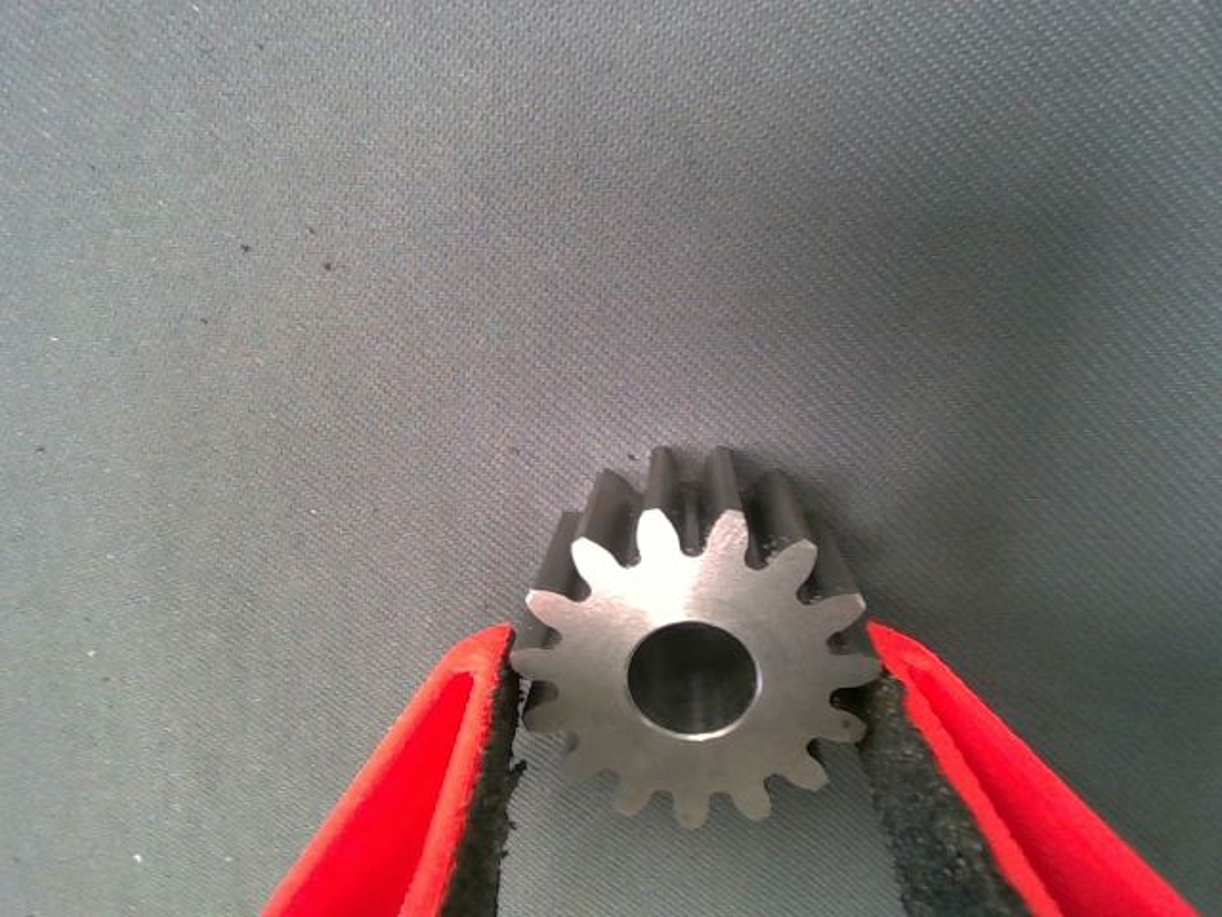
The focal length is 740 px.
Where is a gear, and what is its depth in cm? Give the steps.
Position in the image: (690, 663)
Endpoints: (597, 480), (771, 808)
Span in the image = √((771 − 597)² + (808 − 480)²) = 371 px
Physical span ≈ 4.4 cm
Distance = focal length × physical span ÷ span in the image = 740 × 4.4 ÷ 371 = 8.8 cm
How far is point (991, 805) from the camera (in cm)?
6.9
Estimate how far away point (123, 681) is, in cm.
12.0
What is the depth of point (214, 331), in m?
0.101
